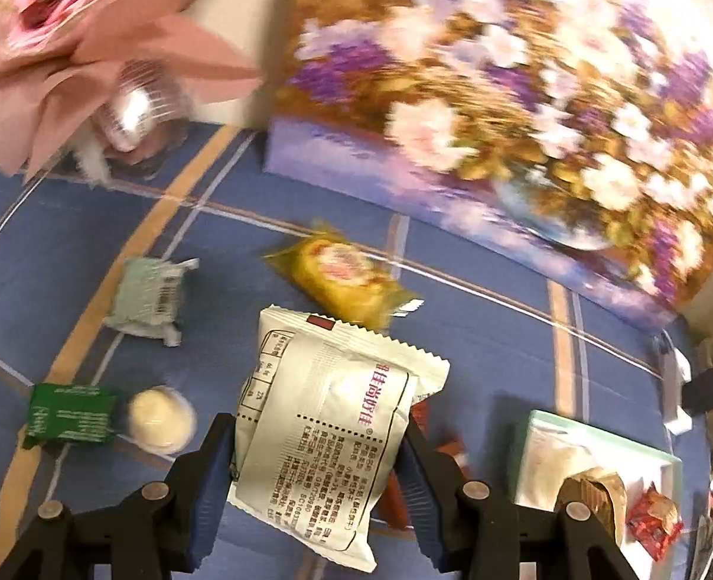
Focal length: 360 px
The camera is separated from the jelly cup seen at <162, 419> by 7.5 inches.
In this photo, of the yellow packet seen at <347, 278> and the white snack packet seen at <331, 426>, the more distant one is the yellow packet.
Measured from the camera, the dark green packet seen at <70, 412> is 7.0 inches away.
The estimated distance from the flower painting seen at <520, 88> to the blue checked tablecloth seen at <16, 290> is 19.9 inches.
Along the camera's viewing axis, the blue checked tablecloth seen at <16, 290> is 9.1 inches out.
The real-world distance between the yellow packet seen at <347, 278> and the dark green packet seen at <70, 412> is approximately 8.9 inches.
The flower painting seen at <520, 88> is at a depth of 10.7 inches.
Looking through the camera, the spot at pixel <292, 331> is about 4.4 inches away.
